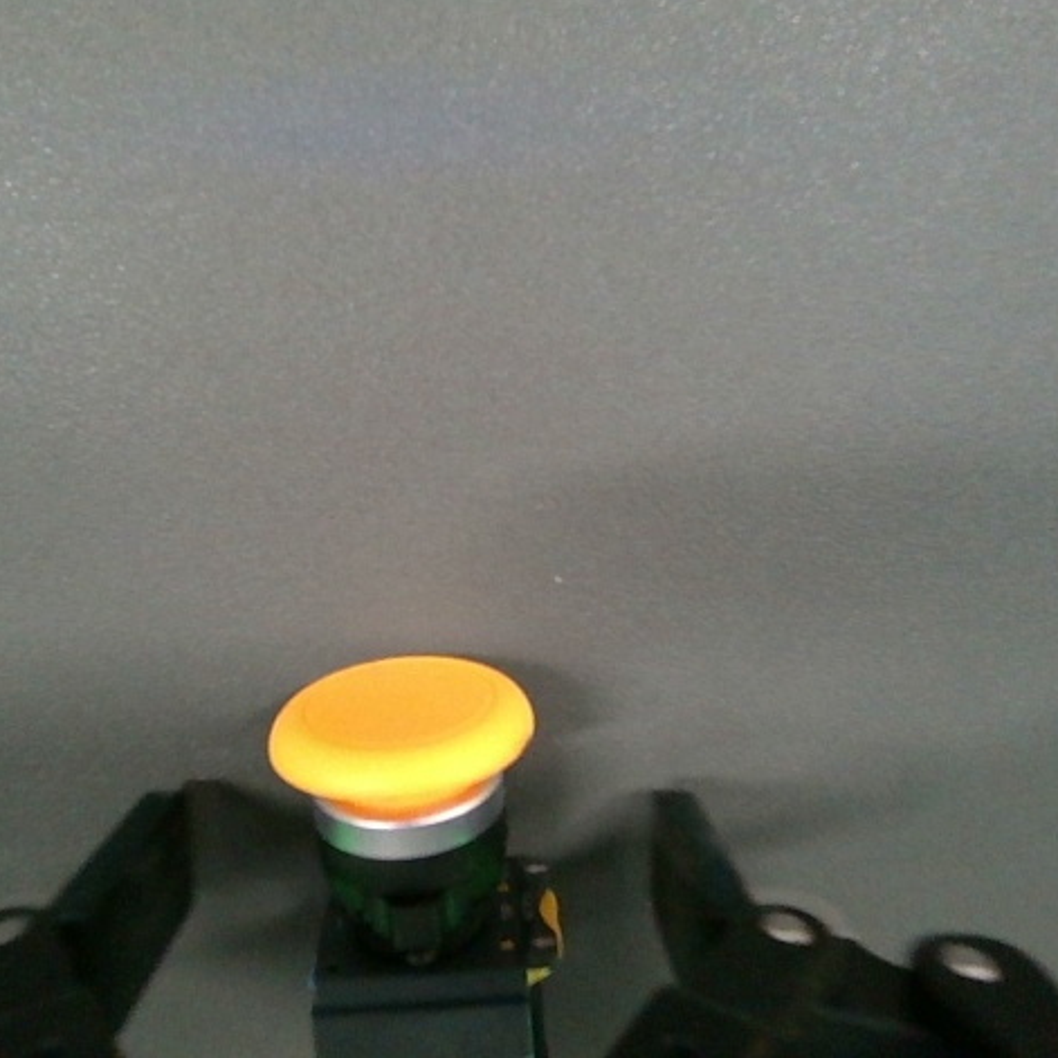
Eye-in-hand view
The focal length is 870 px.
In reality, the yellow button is 39 mm wide.
